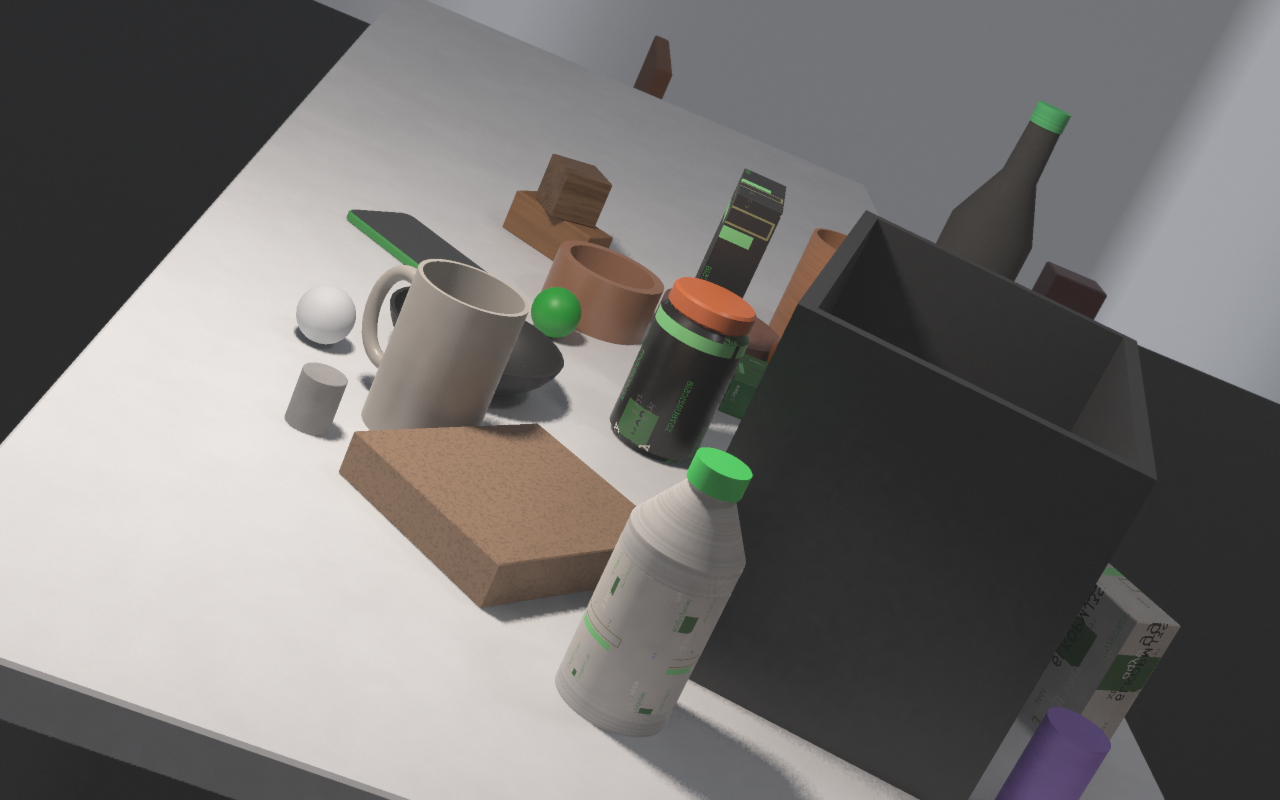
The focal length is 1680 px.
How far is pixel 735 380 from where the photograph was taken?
1.323 meters

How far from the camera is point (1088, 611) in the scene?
1037 millimetres

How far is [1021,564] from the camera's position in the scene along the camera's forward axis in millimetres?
867

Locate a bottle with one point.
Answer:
[658, 600]

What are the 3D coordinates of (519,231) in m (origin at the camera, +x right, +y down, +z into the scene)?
(-0.109, -0.153, 1.521)

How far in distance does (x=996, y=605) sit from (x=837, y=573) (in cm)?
8.4

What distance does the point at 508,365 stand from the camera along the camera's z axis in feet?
3.993

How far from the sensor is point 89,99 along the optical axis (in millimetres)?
3741

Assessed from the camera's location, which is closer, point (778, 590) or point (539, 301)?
point (778, 590)

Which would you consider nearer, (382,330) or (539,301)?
(382,330)

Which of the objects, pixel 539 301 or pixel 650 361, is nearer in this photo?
pixel 650 361

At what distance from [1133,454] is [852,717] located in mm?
206

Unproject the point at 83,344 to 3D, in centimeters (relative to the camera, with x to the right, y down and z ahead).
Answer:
(-88.9, -8.9, 268.3)

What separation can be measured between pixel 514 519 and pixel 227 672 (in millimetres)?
227

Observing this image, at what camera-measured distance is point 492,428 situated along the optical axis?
41.36 inches

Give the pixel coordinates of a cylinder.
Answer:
(316, 399)

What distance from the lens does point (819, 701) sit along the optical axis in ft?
3.002

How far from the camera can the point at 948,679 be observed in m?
0.894

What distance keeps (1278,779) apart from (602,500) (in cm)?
245.7
